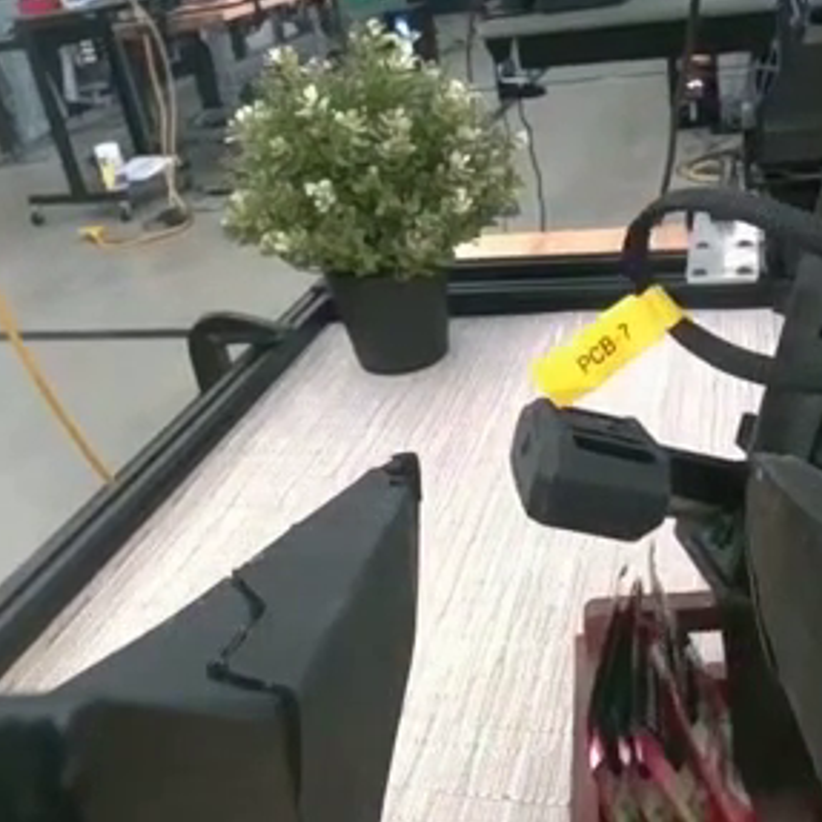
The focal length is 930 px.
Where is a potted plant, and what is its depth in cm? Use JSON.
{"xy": [376, 173], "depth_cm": 53.2}
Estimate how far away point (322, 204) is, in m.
0.53
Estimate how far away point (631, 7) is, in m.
1.13
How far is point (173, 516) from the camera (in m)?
0.51
